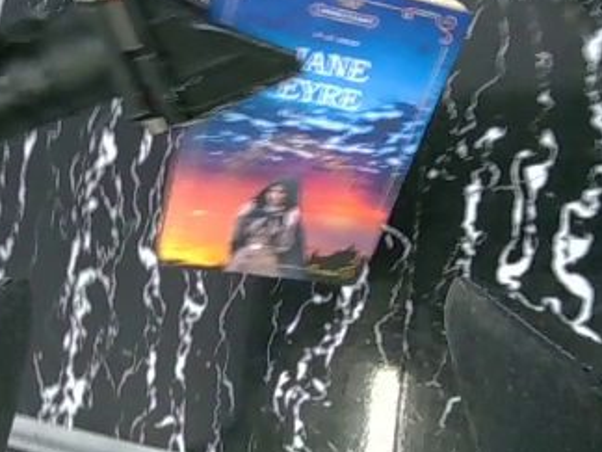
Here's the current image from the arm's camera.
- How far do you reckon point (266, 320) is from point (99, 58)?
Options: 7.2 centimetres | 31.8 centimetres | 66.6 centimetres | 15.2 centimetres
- 31.8 centimetres
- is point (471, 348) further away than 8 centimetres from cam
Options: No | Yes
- Yes
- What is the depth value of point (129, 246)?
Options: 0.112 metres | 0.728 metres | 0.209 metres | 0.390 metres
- 0.728 metres
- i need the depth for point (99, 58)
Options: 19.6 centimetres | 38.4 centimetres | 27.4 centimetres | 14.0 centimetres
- 38.4 centimetres
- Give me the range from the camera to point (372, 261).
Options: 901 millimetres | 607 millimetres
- 607 millimetres
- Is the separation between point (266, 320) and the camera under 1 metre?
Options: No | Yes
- Yes
